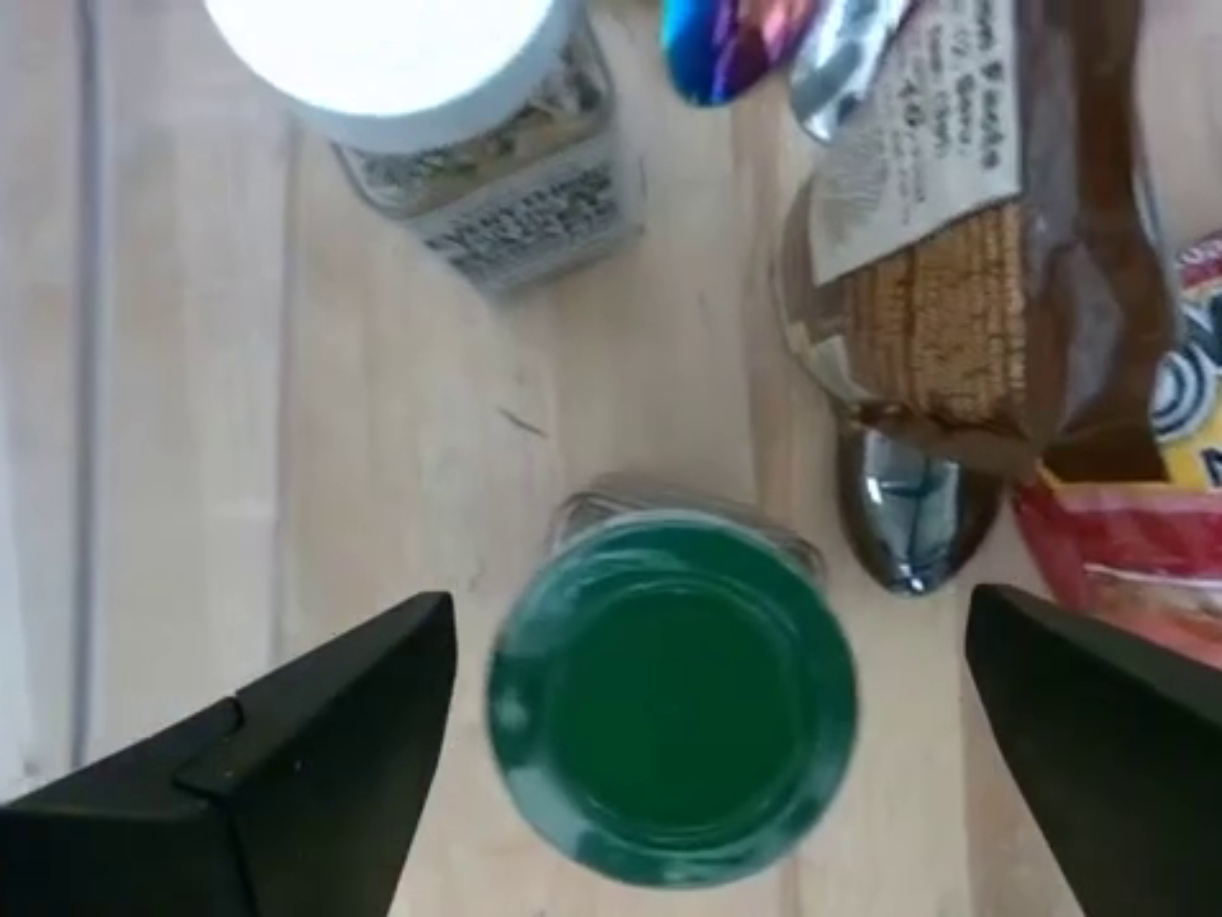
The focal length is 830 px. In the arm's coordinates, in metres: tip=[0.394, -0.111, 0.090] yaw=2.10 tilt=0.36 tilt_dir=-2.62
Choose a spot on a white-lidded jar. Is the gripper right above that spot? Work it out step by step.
White-lidded jar: at (447, 116)
Spot straight below the gripper: (706, 612)
Error right in the picture ≈ -0.031 m
Error up in the picture ≈ 0.061 m
Picture right, in the arm's axes = (cos(yaw), sin(yaw)) = (cos(2.10), sin(2.10)) = (-0.505, 0.863)
Picture up, in the arm's axes = (-sin(yaw), cos(yaw)) = (-0.863, -0.505)
Move = error right × picture right + error up × picture up = -0.031 × (-0.505, 0.863) + 0.061 × (-0.863, -0.505) = (-0.037, -0.058) m
New position = tip + move = (0.394, -0.111) + (-0.037, -0.058) = (0.357, -0.169) m
Distance to move = √((-0.037)² + (-0.058)²) = 0.069 m
Lined up (within 0.02 m)? 0.069 ≥ 0.02, so no
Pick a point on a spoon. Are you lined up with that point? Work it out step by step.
Spoon: at (918, 500)
Spot straight below the gripper: (706, 612)
Error right in the picture ≈ 0.052 m
Error up in the picture ≈ 0.012 m
Picture right, in the arm's axes = (cos(yaw), sin(yaw)) = (cos(2.10), sin(2.10)) = (-0.505, 0.863)
Picture up, in the arm's axes = (-sin(yaw), cos(yaw)) = (-0.863, -0.505)
Move = error right × picture right + error up × picture up = 0.052 × (-0.505, 0.863) + 0.012 × (-0.863, -0.505) = (-0.037, 0.039) m
New position = tip + move = (0.394, -0.111) + (-0.037, 0.039) = (0.357, -0.072) m
Distance to move = √((-0.037)² + 0.039²) = 0.054 m
Lined up (within 0.02 m)? 0.054 ≥ 0.02, so no
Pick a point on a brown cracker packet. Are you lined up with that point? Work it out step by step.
Brown cracker packet: at (987, 234)
Spot straight below the gripper: (706, 612)
Error right in the picture ≈ 0.034 m
Error up in the picture ≈ 0.047 m
Picture right, in the arm's axes = (cos(yaw), sin(yaw)) = (cos(2.10), sin(2.10)) = (-0.505, 0.863)
Picture up, in the arm's axes = (-sin(yaw), cos(yaw)) = (-0.863, -0.505)
Move = error right × picture right + error up × picture up = 0.034 × (-0.505, 0.863) + 0.047 × (-0.863, -0.505) = (-0.058, 0.006) m
New position = tip + move = (0.394, -0.111) + (-0.058, 0.006) = (0.336, -0.105) m
Distance to move = √((-0.058)² + 0.006²) = 0.058 m
Lined up (within 0.02 m)? 0.058 ≥ 0.02, so no
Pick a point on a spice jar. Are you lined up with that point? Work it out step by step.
Spice jar: at (672, 692)
Spot straight below the gripper: (706, 612)
Error right in the picture ≈ -0.005 m
Error up in the picture ≈ -0.006 m
Picture right, in the arm's axes = (cos(yaw), sin(yaw)) = (cos(2.10), sin(2.10)) = (-0.505, 0.863)
Picture up, in the arm's axes = (-sin(yaw), cos(yaw)) = (-0.863, -0.505)
Move = error right × picture right + error up × picture up = -0.005 × (-0.505, 0.863) + (-0.006) × (-0.863, -0.505) = (0.008, -0.001) m
New position = tip + move = (0.394, -0.111) + (0.008, -0.001) = (0.402, -0.112) m
Distance to move = √(0.008² + (-0.001)²) = 0.008 m
Lined up (within 0.02 m)? 0.008 < 0.02, so yes
